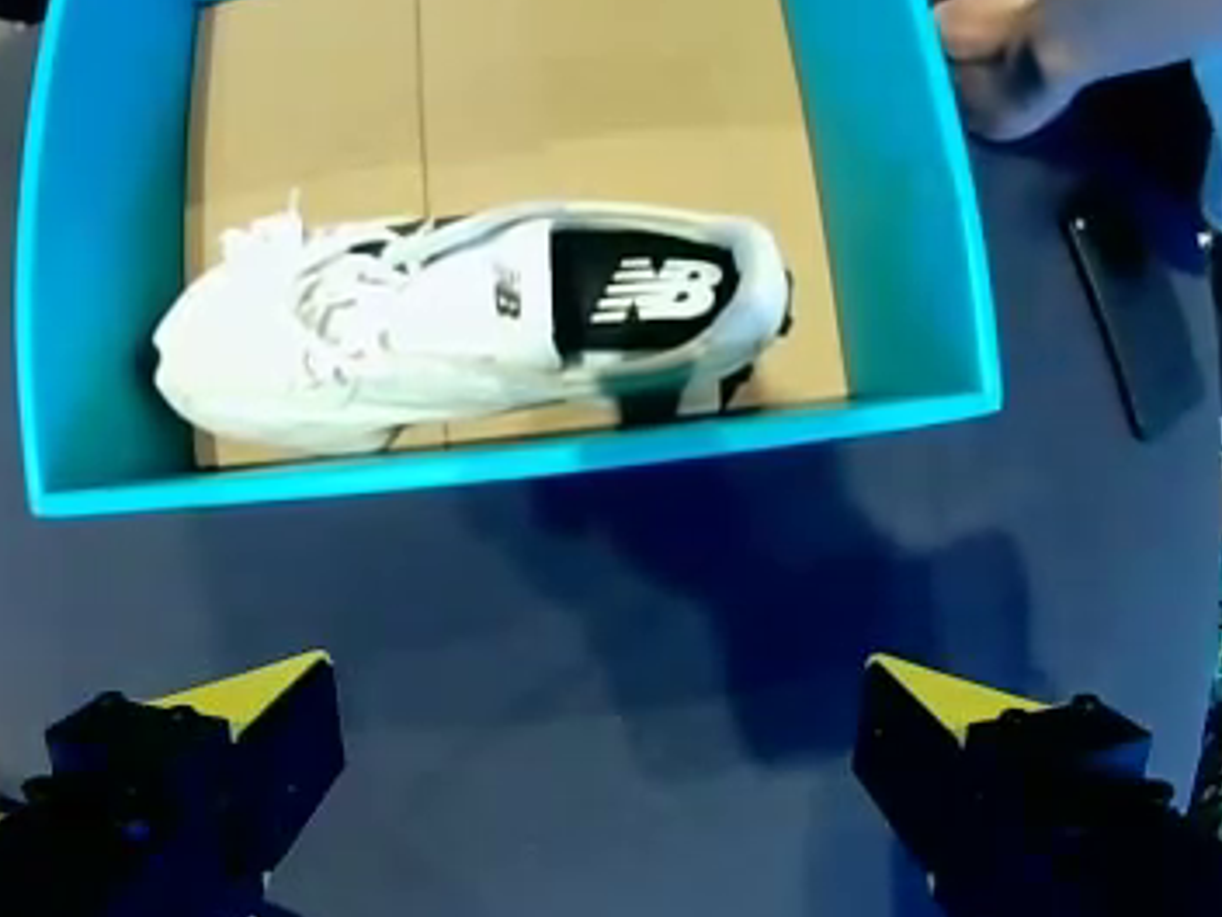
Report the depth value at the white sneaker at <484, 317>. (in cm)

roughly 25.8 cm

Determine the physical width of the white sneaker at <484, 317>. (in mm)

roughly 80 mm

